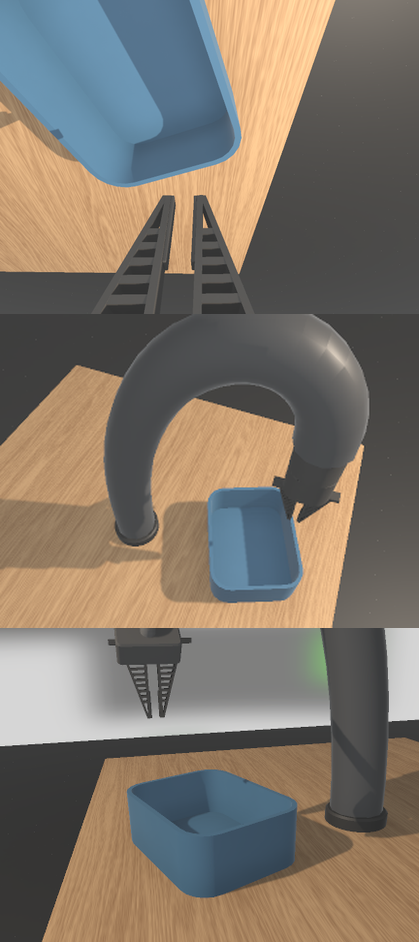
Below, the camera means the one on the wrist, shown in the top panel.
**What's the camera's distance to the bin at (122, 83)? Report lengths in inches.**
About 10.1in

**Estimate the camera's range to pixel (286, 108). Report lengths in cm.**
About 28.3cm

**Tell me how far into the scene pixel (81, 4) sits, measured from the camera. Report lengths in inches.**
About 8.2in

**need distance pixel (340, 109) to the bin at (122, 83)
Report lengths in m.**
About 1.199m

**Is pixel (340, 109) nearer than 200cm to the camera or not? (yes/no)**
Yes

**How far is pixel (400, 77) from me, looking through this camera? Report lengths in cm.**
About 107.0cm

